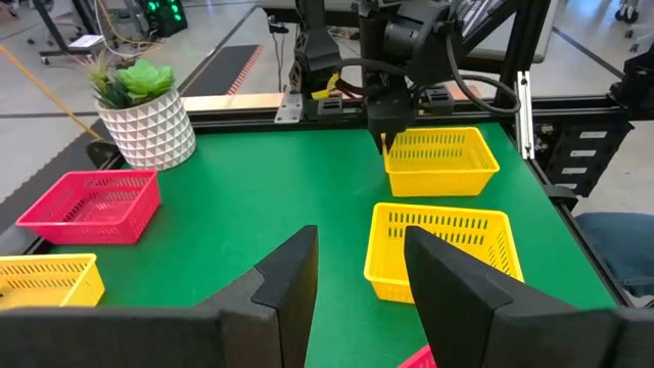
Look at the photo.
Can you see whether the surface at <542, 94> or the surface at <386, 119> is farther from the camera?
surface at <542, 94>
